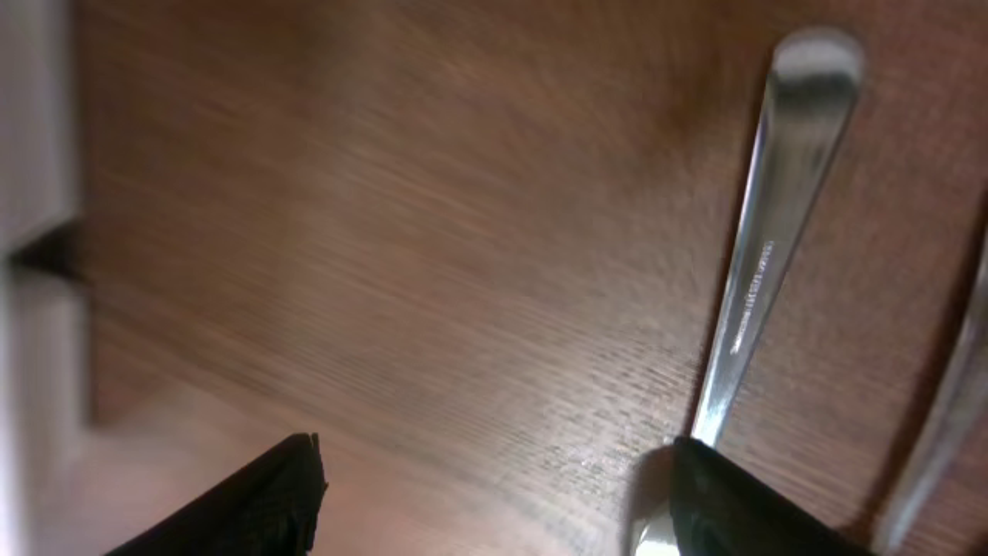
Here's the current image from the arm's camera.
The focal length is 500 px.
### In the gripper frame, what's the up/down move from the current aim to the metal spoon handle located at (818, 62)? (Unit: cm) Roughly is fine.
You need 7 centimetres up.

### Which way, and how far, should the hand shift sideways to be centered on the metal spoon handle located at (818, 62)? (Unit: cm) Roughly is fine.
My estimate is 7 centimetres to the right.

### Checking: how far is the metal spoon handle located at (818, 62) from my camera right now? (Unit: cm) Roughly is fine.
It's about 11 centimetres away.

